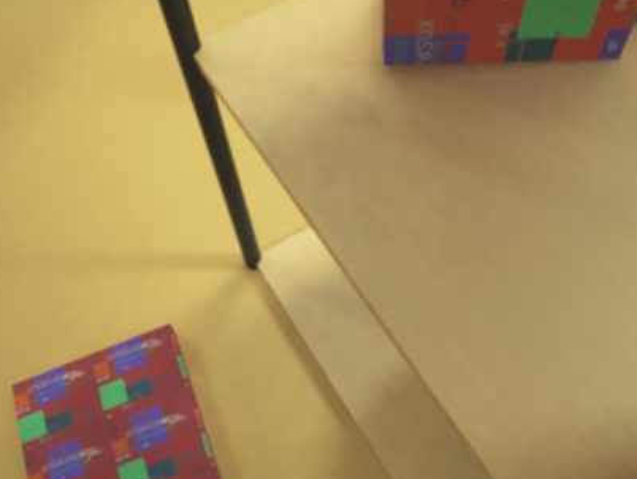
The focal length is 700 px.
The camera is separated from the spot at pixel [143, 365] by 0.569 m.
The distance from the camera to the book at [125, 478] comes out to 0.525 m.
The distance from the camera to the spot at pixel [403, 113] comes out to 0.364 m.
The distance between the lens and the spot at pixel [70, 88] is 0.754 m.
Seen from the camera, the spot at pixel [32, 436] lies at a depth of 0.545 m.
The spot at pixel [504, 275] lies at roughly 0.314 m from the camera.
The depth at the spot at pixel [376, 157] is 0.351 m.
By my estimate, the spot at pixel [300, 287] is 0.605 m from the camera.
